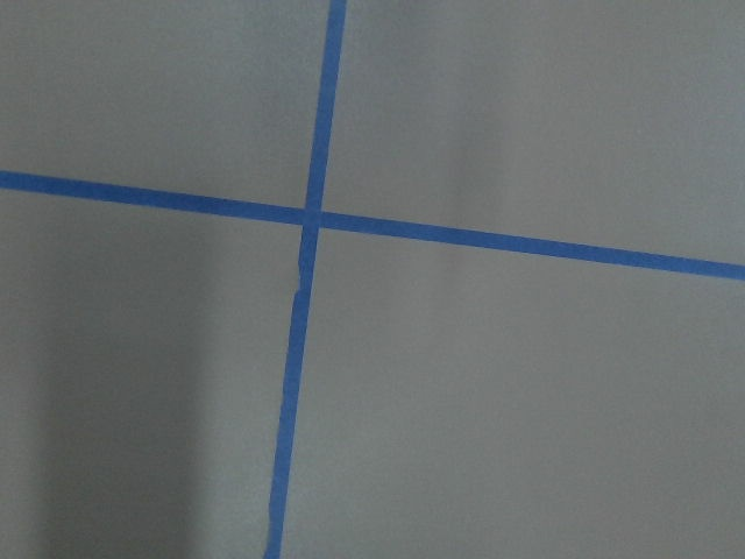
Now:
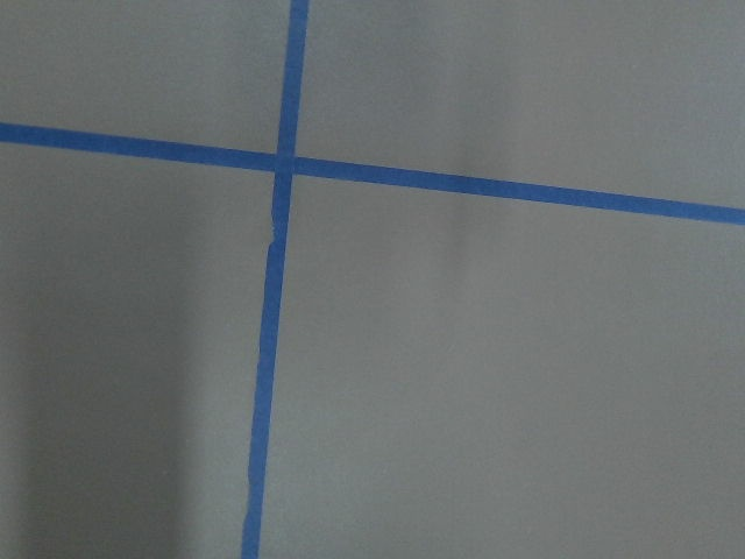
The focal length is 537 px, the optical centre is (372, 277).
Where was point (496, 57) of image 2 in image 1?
[509, 122]
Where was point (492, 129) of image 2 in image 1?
[505, 188]
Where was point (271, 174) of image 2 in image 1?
[299, 227]
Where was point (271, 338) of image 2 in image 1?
[294, 380]
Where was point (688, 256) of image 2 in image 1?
[689, 309]
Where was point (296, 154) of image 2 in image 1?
[322, 209]
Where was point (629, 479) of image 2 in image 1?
[631, 522]
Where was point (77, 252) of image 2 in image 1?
[116, 297]
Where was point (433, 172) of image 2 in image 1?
[449, 227]
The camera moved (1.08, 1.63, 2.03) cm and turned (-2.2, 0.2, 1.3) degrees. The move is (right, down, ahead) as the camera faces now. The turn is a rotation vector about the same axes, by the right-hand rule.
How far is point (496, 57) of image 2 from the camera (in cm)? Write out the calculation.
In image 1: (509, 122)
Lens distortion: small
Without the rotation = (509, 122) rotated by (2.2, -0.2, -1.3) degrees = (505, 96)
Disparity in y = 96 - 57 = 39 px
Pixels from centre = 96 - 277 = -181 px
Depth = (focal length × move down - pixels from centre × move ahead) / disparity = (537 × 1.63 - (-181) × 2.03) / 39 = (875.31 - (-367.43)) / 39 = 1242.74 / 39 = 31.9 cm
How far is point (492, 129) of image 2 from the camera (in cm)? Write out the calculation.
In image 1: (505, 188)
Lens distortion: small
Without the rotation = (505, 188) rotated by (2.2, -0.2, -1.3) degrees = (502, 164)
Disparity in y = 164 - 129 = 35 px
Pixels from centre = 164 - 277 = -113 px
Depth = (focal length × move down - pixels from centre × move ahead) / disparity = (537 × 1.63 - (-113) × 2.03) / 35 = (875.31 - (-229.39)) / 35 = 1104.7 / 35 = 31.6 cm
